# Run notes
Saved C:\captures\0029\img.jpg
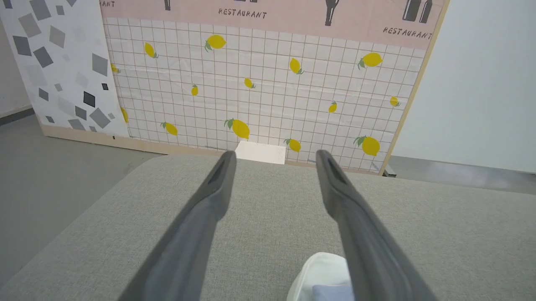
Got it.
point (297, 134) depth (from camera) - 94 cm
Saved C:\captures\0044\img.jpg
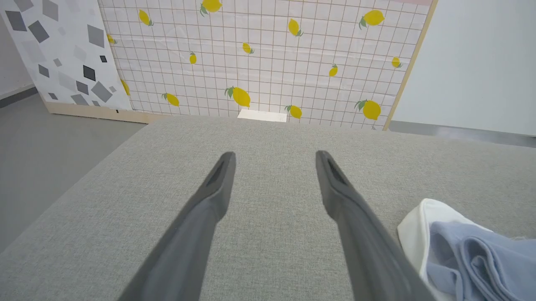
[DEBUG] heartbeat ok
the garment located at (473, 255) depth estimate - 17 cm
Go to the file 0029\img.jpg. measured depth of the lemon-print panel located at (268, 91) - 87 cm
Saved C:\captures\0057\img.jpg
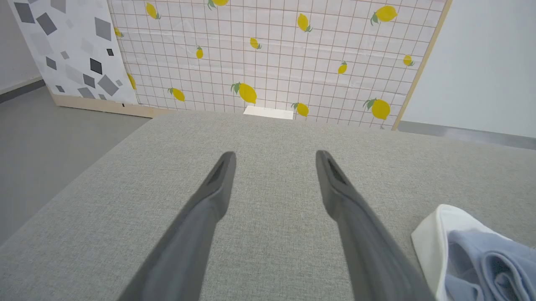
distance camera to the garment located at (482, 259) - 16 cm
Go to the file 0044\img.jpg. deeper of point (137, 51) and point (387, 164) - point (137, 51)
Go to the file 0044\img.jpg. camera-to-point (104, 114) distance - 113 cm
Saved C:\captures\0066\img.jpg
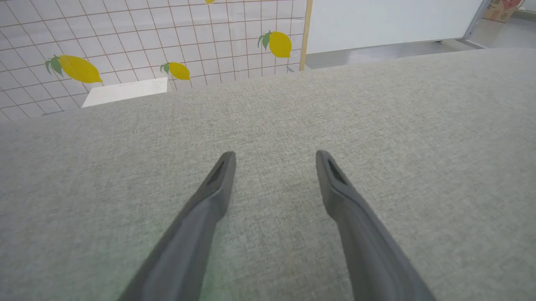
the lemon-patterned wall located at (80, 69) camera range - 56 cm
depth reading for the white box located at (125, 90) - 60 cm
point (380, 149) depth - 16 cm
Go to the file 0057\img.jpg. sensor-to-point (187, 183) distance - 28 cm
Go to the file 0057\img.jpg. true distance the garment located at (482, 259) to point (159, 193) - 34 cm
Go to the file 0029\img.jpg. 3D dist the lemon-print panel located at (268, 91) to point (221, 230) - 68 cm
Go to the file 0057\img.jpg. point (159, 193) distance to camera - 26 cm
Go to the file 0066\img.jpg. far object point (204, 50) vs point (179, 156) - point (204, 50)
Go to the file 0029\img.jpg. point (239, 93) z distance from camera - 88 cm
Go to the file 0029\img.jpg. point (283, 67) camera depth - 81 cm
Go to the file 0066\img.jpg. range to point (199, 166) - 15 cm
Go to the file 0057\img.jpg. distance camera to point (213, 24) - 80 cm
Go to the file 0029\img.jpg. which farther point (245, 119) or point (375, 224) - point (245, 119)
